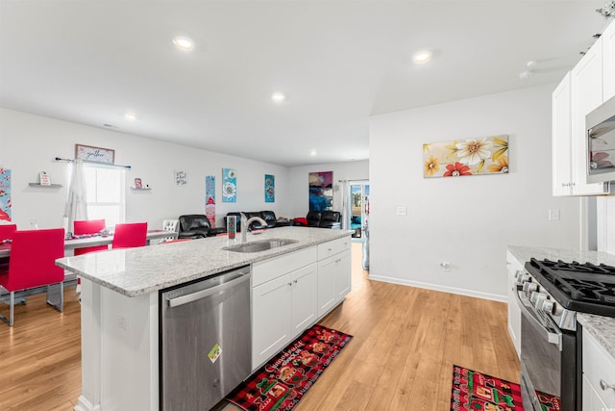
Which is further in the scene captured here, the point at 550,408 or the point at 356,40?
the point at 356,40

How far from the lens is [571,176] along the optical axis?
62.0 inches

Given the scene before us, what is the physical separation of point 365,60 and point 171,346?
2640 mm

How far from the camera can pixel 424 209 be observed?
3.50 m

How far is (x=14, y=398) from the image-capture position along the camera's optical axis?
155cm

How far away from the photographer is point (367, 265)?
4488mm

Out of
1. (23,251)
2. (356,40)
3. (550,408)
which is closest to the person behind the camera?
(550,408)

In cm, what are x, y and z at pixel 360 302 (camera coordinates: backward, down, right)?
(-304, 120, 66)

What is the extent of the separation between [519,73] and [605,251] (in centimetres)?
185

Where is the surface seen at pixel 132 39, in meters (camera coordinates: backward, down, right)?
(-2.02, -1.36, -1.45)

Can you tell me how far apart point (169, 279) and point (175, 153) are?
524cm

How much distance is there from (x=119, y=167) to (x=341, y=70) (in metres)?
4.53

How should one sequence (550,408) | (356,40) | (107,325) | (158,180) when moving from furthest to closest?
(158,180) → (356,40) → (107,325) → (550,408)

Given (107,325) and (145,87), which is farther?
(145,87)

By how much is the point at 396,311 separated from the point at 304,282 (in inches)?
51.5

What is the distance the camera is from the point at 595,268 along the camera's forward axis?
4.47 feet

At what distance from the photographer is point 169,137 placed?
197 inches

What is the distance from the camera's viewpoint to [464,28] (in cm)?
189

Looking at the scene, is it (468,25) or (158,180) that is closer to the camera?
(468,25)

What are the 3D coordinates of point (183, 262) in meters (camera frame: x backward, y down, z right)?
(-1.52, 0.35, -0.77)

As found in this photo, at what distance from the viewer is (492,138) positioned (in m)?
3.06

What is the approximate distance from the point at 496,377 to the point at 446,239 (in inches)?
74.3

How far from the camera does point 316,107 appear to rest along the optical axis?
11.5ft
